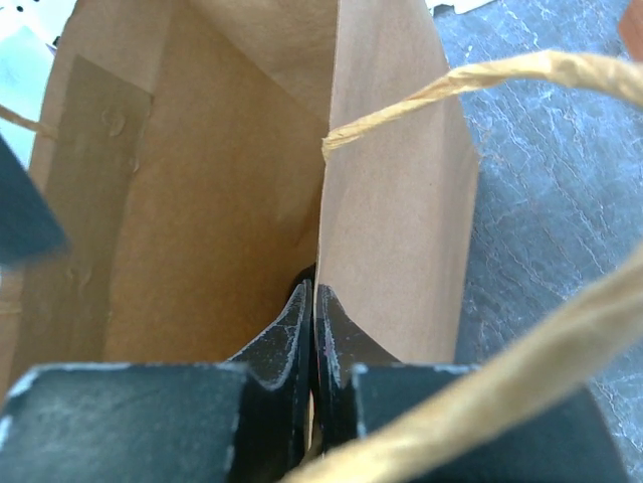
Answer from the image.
forward gap from the jaw tips along the gripper's pointing direction to the brown paper bag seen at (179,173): 97 mm
the brown paper bag lateral offset from jaws: Left: 79 mm
